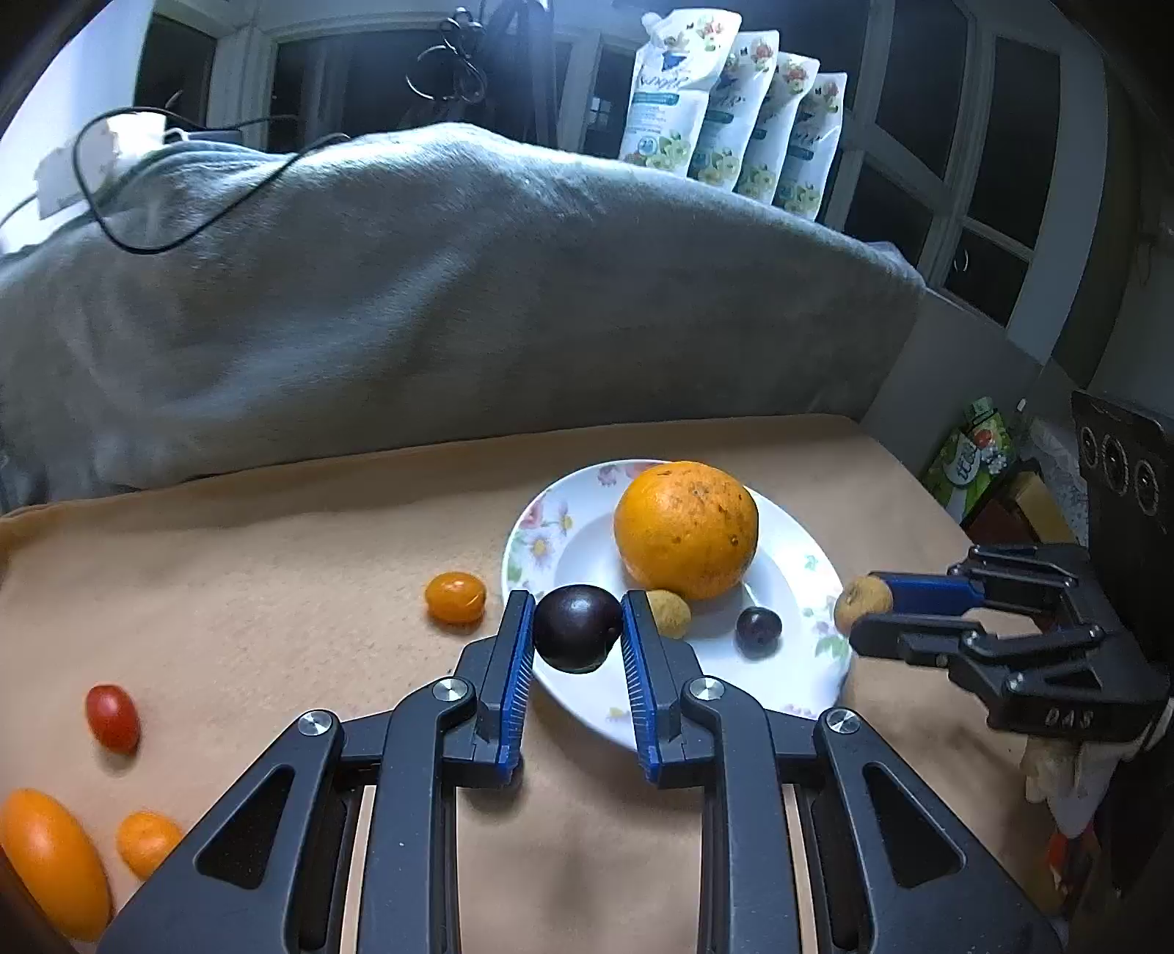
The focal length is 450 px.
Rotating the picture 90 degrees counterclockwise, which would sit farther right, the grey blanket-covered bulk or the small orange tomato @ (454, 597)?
The small orange tomato
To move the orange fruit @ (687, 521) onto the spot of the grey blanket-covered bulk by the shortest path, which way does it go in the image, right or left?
Left
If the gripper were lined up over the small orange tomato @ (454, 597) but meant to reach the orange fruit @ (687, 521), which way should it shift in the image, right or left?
Right
